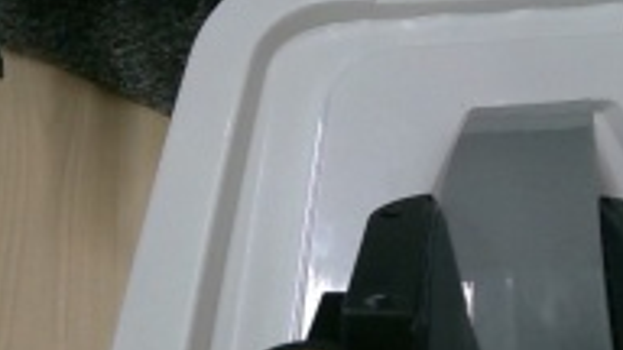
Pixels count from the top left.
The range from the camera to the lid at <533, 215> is 90 mm.
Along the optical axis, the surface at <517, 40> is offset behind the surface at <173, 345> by 49 mm.
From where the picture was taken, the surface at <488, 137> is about 114 mm away.
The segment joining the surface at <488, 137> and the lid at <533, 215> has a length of 27 mm.
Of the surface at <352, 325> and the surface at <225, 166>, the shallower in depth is the surface at <352, 325>.
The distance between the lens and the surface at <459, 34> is 173 mm.
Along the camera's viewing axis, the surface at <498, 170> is 102 mm out.
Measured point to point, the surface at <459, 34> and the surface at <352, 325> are 118 mm apart.
